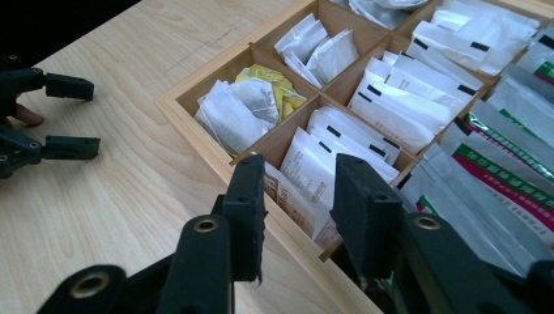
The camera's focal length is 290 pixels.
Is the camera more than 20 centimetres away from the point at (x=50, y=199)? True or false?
true
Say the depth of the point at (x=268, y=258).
20.3 centimetres
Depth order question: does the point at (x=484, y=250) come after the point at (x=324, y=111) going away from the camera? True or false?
false
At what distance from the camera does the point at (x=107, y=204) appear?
24.4 centimetres
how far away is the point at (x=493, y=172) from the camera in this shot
13.2 centimetres
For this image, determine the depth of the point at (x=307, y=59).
22.4 centimetres
